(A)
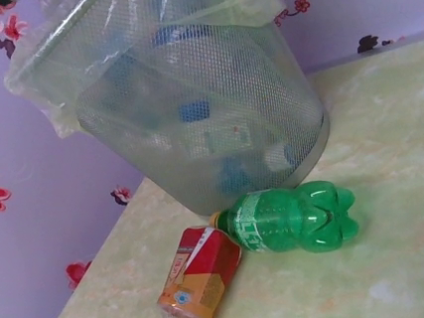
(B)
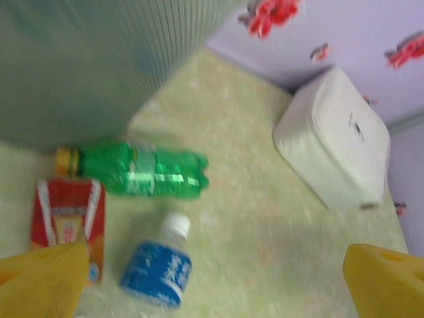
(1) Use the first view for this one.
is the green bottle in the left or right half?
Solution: right
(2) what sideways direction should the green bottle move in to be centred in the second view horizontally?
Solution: right
